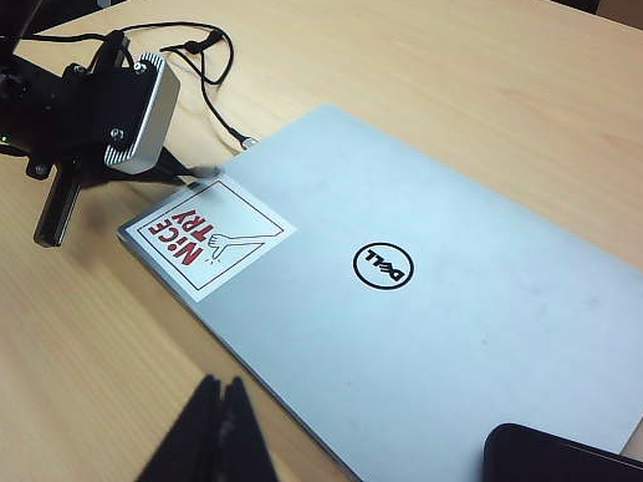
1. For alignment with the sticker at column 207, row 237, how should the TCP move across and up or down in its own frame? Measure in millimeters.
Move the gripper 48 millimeters to the left and 165 millimeters down.
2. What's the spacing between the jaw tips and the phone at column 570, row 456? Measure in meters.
0.253 meters.
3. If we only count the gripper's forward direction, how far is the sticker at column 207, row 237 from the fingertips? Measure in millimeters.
262 millimeters more.
